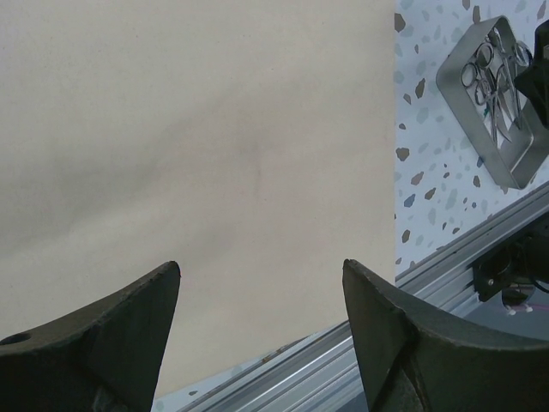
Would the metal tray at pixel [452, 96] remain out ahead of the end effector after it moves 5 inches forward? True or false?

true

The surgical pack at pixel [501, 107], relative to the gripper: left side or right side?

right

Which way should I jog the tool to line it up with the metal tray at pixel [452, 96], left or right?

right

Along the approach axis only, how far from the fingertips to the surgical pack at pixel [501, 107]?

about 10.6 inches

